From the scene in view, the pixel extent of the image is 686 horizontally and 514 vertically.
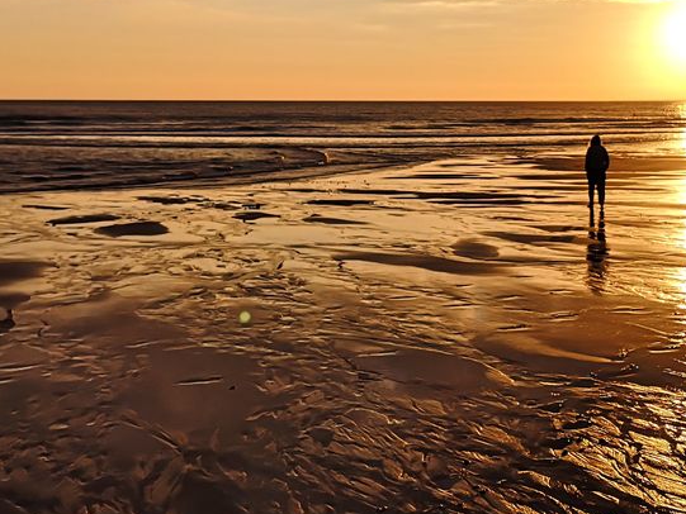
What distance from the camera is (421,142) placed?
64329mm

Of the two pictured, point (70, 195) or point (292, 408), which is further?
point (70, 195)

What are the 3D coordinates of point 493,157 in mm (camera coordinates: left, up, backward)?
(-9021, 5901, -46917)

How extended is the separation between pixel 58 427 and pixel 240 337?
9.51 feet

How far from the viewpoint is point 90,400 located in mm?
8575

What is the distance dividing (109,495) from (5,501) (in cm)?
72

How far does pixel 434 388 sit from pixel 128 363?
11.6ft

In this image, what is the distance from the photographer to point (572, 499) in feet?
19.3

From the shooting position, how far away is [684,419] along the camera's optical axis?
23.3 feet

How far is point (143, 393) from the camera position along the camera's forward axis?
8.74 m

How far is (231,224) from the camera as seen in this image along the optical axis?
2043cm

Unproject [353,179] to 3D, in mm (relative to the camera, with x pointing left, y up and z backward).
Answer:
(-498, 3227, -33295)

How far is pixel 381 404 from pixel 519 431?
1.46 m

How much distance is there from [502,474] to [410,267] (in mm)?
8401

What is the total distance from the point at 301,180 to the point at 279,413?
83.7ft

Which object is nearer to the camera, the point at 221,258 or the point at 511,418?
the point at 511,418

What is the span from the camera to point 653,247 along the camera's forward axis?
15.9 metres

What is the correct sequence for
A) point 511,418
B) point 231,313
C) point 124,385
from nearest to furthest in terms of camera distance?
point 511,418 < point 124,385 < point 231,313

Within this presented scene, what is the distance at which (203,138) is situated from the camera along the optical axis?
70.5 m

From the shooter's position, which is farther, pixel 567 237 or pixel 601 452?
pixel 567 237

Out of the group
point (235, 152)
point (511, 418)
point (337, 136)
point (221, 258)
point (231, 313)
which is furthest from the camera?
point (337, 136)

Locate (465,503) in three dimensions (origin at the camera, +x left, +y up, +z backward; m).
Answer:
(-0.92, -1.78, -6.00)

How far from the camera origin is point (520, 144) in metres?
61.3
